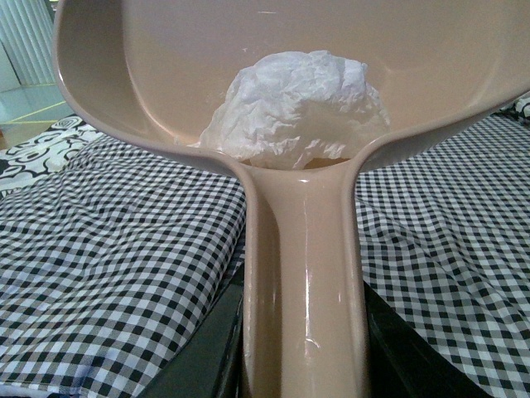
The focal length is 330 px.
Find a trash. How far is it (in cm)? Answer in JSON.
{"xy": [295, 104], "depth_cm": 11.4}
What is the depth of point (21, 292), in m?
0.419
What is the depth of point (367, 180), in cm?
76.8
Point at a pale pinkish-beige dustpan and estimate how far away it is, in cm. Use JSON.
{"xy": [166, 66], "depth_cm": 19.2}
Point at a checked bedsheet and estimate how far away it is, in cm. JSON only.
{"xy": [99, 274], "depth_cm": 44.1}
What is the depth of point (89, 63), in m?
0.172
